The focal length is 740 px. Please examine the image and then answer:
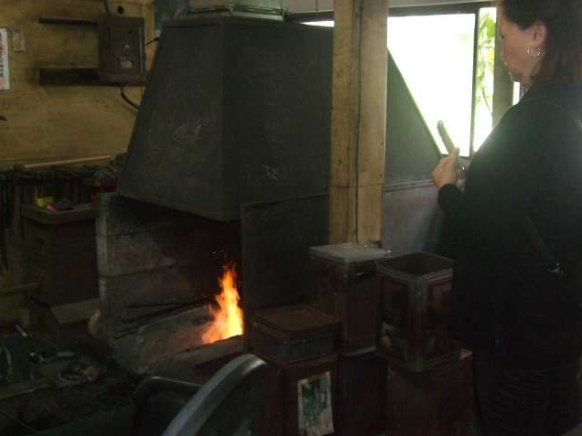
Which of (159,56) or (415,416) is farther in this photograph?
(159,56)

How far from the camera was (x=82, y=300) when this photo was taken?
4846 millimetres

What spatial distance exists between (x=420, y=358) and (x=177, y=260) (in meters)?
1.69

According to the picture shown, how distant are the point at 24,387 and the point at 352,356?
5.30ft

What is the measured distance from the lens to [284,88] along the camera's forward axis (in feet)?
12.1

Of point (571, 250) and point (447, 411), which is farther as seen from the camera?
point (447, 411)

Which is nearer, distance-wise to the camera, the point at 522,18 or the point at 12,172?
the point at 522,18

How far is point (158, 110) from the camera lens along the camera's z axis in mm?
3908

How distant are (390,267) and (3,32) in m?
3.15

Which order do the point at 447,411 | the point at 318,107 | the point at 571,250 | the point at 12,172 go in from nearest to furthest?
the point at 571,250 < the point at 447,411 < the point at 318,107 < the point at 12,172

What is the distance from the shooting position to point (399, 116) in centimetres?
416

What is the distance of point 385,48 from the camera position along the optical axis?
10.8 feet

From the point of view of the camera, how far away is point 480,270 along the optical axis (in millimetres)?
1782

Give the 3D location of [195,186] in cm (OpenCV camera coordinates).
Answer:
(-46, -15, 352)

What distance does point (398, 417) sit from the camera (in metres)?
3.29

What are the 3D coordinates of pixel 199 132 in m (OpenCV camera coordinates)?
(-0.44, -0.42, 3.56)

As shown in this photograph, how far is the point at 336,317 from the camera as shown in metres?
3.30

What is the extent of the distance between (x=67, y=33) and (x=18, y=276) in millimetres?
1713

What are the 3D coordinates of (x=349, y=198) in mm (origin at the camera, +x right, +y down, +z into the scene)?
(265, -88, 3340)

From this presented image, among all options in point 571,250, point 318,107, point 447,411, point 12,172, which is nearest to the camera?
point 571,250

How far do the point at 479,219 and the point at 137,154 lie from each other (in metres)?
2.59

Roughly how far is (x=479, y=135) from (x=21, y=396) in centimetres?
353

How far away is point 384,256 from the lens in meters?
3.31
